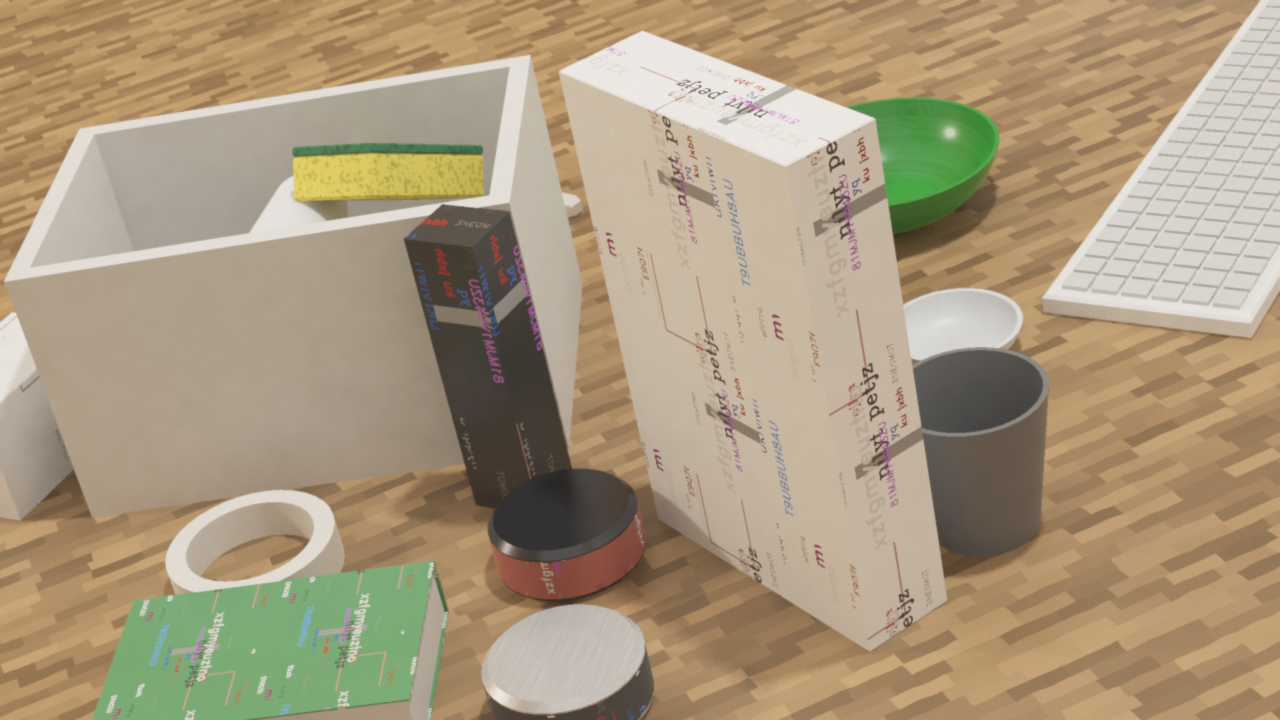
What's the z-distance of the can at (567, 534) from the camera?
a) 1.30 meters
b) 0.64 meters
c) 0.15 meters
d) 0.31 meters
a
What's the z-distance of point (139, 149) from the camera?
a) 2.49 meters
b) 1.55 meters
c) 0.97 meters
b
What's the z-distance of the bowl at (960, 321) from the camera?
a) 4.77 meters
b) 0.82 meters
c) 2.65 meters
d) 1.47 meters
d
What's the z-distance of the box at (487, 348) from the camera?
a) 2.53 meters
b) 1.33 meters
b
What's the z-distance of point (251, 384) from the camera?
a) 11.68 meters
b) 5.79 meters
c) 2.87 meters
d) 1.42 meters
d
